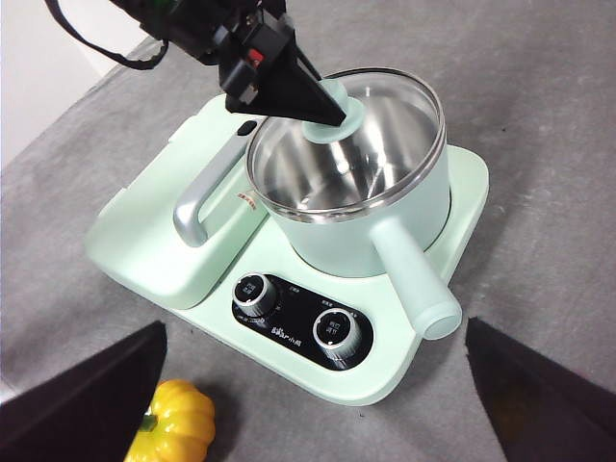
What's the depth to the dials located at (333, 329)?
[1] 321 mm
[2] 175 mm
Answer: 1
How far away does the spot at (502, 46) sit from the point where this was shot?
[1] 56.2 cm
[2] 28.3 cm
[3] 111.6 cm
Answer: 1
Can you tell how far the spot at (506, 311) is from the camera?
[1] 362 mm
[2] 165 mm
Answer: 1
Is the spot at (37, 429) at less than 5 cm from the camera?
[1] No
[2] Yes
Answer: 1
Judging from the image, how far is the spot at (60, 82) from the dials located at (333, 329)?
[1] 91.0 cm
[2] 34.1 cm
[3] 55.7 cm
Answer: 1
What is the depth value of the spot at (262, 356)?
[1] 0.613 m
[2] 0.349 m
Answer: 2
